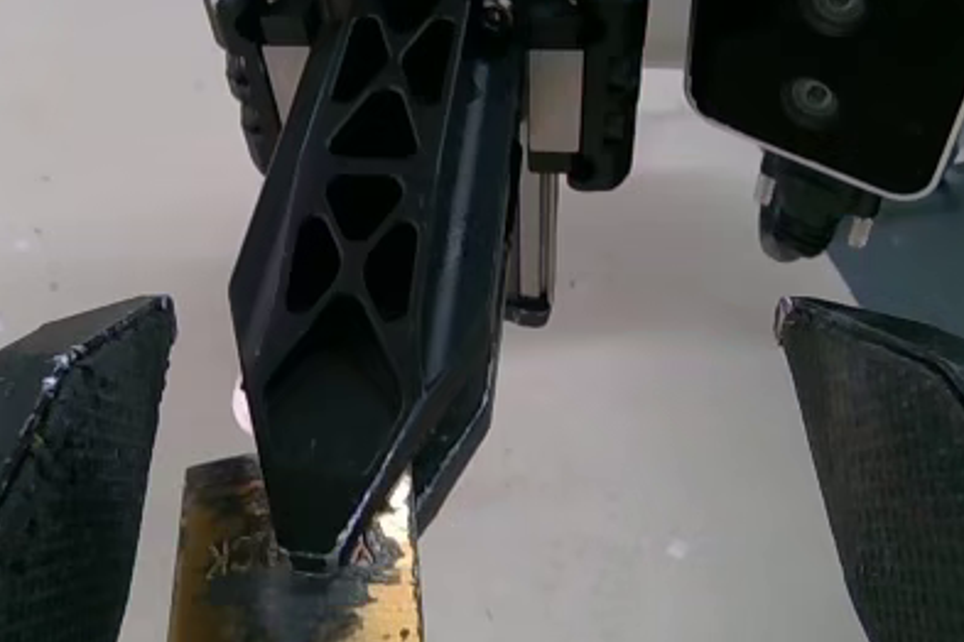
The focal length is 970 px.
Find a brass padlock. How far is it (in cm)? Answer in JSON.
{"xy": [271, 638], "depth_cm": 9.0}
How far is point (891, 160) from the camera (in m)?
0.138
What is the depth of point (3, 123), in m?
0.341
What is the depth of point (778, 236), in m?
0.174
